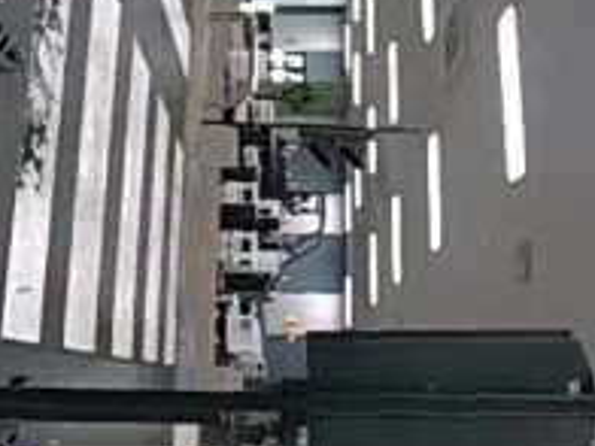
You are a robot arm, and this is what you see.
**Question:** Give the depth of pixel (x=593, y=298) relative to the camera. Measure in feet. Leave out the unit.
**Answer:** 11.6

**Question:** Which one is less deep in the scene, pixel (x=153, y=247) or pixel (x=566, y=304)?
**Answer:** pixel (x=566, y=304)

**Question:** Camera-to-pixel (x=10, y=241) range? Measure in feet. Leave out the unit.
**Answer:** 8.5

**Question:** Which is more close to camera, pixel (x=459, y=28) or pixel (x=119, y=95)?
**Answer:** pixel (x=119, y=95)

